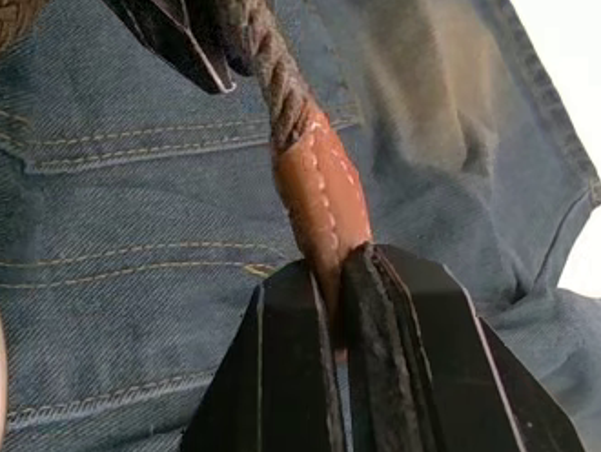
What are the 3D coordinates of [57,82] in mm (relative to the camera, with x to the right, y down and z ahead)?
(-68, -40, 200)

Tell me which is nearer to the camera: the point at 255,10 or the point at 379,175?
the point at 255,10

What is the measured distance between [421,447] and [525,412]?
0.036ft

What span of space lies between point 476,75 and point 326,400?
32.5 centimetres

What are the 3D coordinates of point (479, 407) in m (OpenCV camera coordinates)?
(0.016, 0.016, 0.065)

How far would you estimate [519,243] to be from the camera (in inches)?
13.35

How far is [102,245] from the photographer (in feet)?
0.639

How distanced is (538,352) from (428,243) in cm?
6.8

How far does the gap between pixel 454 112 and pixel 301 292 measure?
251 millimetres

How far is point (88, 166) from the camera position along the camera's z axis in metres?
0.199

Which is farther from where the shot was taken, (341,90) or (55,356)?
(341,90)

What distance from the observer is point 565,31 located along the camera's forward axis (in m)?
0.499

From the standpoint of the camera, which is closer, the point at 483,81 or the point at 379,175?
the point at 379,175

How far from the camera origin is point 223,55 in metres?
0.128

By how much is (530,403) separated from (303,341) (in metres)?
0.023

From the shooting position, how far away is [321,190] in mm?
96

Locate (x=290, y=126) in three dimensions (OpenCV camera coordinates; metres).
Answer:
(-0.002, -0.014, 0.098)

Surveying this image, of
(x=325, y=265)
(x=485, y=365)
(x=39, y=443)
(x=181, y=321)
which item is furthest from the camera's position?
(x=181, y=321)

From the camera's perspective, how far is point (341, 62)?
0.958 ft

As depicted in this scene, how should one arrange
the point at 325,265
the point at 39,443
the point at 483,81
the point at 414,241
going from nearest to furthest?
the point at 325,265 < the point at 39,443 < the point at 414,241 < the point at 483,81

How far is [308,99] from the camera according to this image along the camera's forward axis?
10.1 centimetres

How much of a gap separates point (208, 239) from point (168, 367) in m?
0.043

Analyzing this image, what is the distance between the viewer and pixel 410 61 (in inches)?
12.31
